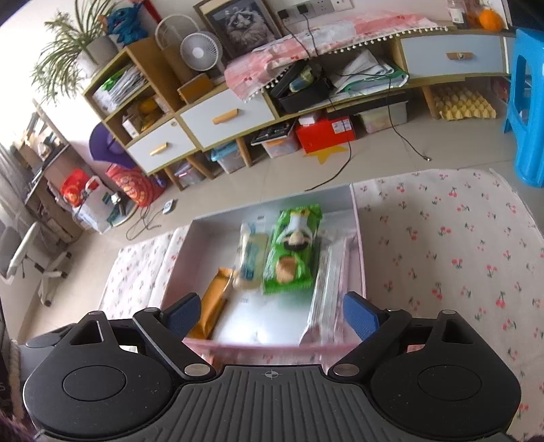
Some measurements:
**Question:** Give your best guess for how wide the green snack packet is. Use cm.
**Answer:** 5 centimetres, roughly.

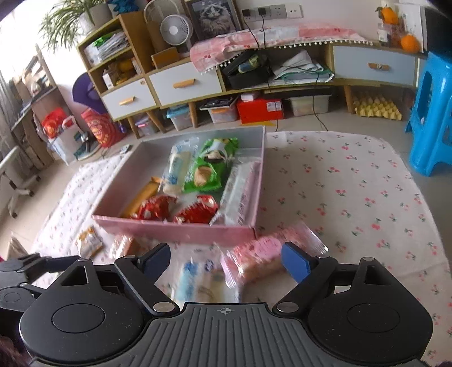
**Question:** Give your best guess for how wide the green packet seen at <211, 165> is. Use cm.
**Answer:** 5 centimetres, roughly.

